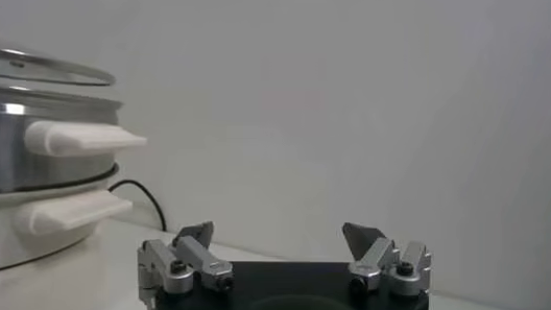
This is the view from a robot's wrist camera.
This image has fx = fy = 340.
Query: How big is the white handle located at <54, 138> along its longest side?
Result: approx. 9.5 cm
